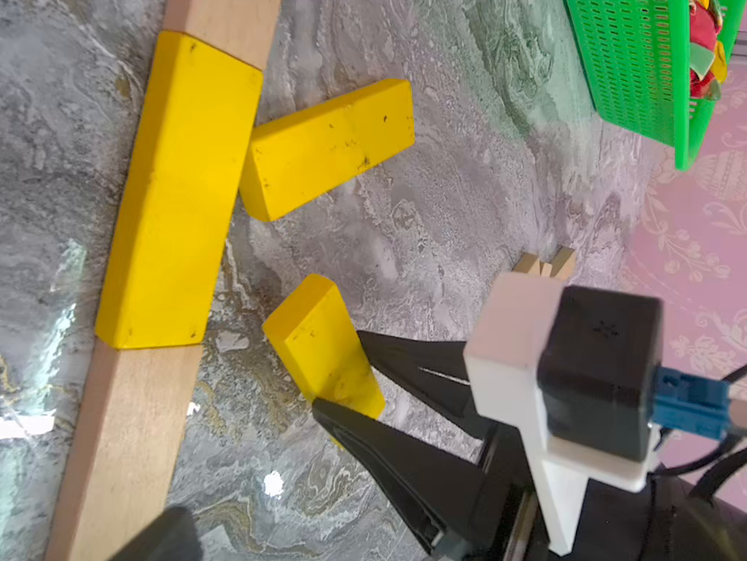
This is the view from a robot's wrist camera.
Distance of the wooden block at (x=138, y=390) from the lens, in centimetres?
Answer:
15.8 centimetres.
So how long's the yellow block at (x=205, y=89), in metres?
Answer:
0.090 metres.
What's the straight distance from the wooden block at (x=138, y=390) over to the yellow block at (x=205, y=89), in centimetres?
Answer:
9.2 centimetres.
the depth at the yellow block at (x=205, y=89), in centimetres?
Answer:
15.2 centimetres.
